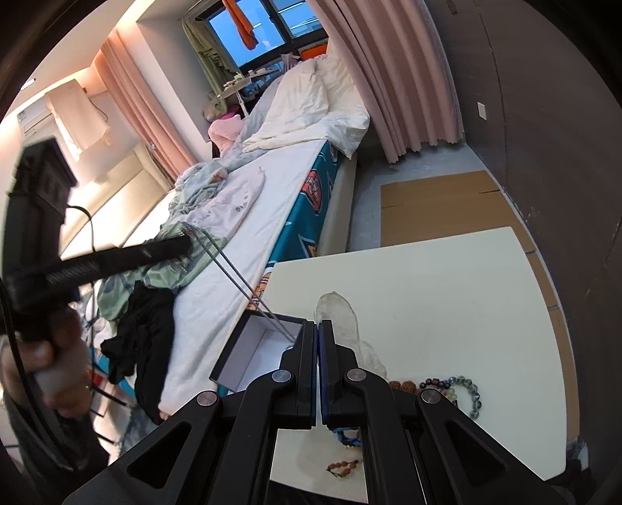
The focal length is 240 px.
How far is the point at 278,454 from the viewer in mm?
219

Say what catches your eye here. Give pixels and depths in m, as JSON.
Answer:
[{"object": "box", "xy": [232, 364], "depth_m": 0.301}]

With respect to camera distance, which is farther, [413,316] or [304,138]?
[304,138]

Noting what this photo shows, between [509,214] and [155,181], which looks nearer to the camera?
[509,214]

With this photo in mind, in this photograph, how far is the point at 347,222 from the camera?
39.96 inches

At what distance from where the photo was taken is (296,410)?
67 mm

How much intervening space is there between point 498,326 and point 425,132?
157.5 cm

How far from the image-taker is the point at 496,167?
92.5cm

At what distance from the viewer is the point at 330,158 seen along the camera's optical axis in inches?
39.00

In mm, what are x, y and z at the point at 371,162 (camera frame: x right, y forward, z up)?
(417, 1614, 772)

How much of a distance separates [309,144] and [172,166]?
1727 millimetres

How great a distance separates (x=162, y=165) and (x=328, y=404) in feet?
8.849

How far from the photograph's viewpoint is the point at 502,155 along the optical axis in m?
0.802

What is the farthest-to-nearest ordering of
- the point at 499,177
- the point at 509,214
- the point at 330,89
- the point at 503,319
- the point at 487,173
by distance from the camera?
1. the point at 330,89
2. the point at 487,173
3. the point at 499,177
4. the point at 509,214
5. the point at 503,319

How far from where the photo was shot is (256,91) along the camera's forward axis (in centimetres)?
181.1

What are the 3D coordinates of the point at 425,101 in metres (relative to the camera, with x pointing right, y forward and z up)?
(0.704, 1.133, 1.055)

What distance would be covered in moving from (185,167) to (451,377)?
2.478 m

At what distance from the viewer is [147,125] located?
158.0 cm
